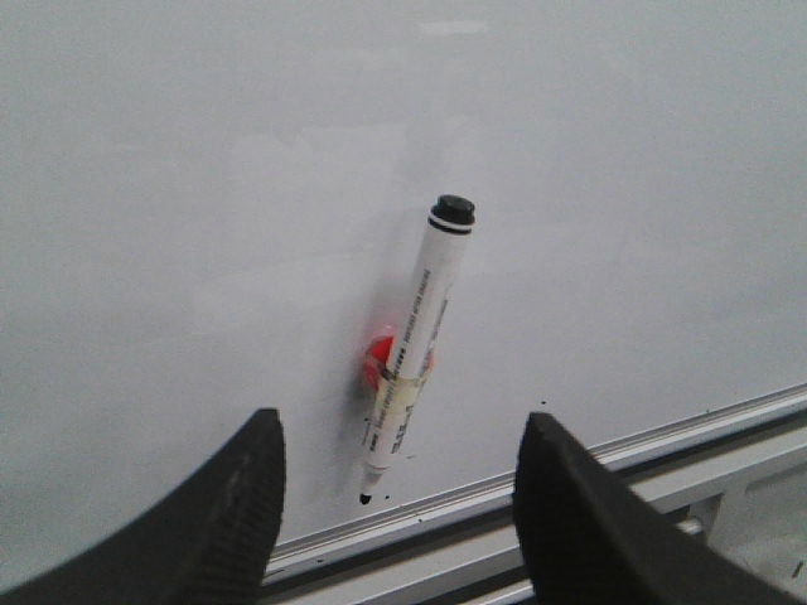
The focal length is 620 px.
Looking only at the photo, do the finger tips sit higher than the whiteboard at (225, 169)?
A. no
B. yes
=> A
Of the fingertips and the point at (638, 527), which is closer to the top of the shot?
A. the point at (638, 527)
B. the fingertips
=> B
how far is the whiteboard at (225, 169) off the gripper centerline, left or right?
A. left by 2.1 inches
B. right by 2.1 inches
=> A
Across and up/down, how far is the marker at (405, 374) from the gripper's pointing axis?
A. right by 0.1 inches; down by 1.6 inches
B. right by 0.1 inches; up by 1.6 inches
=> A
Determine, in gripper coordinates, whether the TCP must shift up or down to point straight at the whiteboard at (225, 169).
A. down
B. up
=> B
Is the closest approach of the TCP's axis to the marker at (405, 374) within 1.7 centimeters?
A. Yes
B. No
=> B
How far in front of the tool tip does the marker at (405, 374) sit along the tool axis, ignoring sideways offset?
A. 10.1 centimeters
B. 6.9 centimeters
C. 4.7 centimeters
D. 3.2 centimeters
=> A
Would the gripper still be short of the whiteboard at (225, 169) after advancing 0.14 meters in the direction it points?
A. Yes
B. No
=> B
